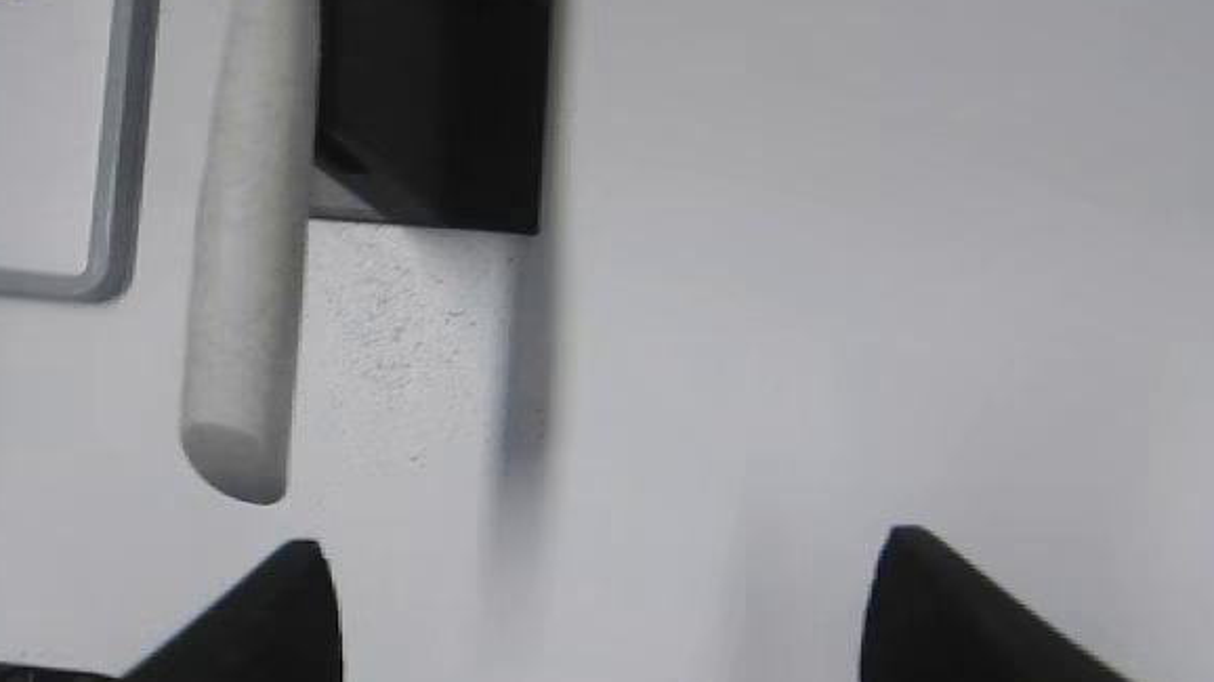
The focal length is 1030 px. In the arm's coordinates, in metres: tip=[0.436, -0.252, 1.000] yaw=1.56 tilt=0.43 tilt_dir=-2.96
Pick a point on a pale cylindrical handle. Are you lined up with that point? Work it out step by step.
Pale cylindrical handle: pixel (259, 171)
Going straight down, the gripper lands at: (651, 478)
Error right in the image ≈ -0.072 m
Error up in the image ≈ 0.070 m
Image right, in the arm's axes = (cos(yaw), sin(yaw)) = (cos(1.56), sin(1.56)) = (0.011, 1.000)
Image up, in the arm's axes = (-sin(yaw), cos(yaw)) = (-1.000, 0.011)
Move = error right · image right + error up · image up = -0.072 · (0.011, 1.000) + 0.070 · (-1.000, 0.011) = (-0.071, -0.071) m
Goal = tip + move = (0.436, -0.252) + (-0.071, -0.071) = (0.365, -0.323) m
Distance to move = √((-0.071)² + (-0.071)²) = 0.100 m
Lined up (within 0.02 m)? 0.100 ≥ 0.02, so no
